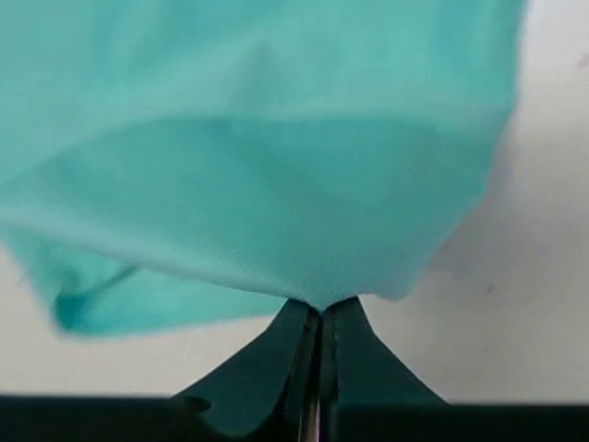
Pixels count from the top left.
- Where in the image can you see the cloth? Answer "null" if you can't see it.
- <214, 47>
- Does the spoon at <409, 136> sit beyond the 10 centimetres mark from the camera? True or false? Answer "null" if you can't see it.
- null
